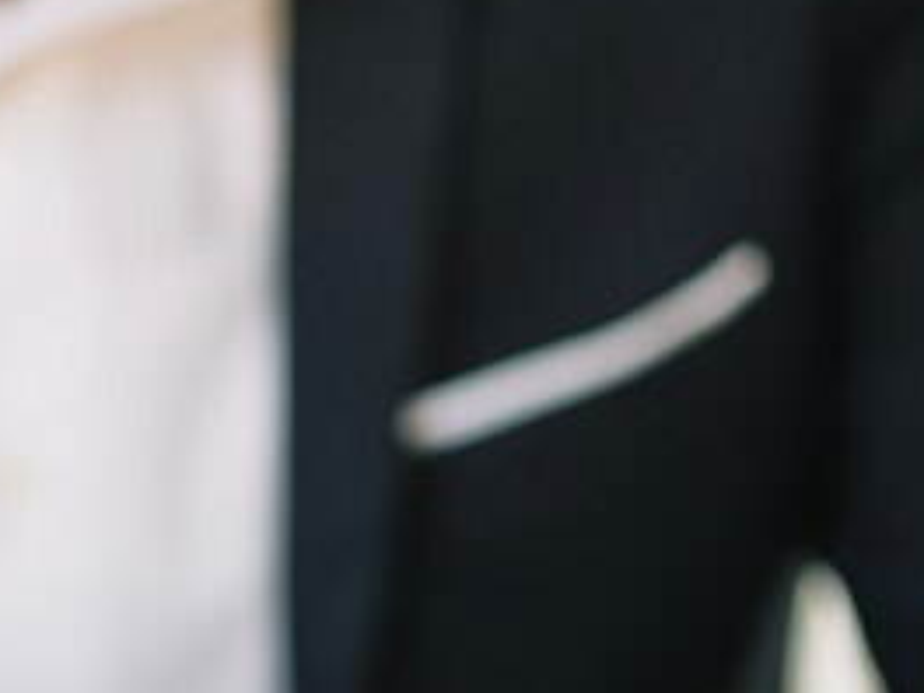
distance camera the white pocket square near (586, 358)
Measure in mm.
Maybe 877 mm.
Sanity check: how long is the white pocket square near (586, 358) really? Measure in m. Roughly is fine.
My estimate is 0.10 m.
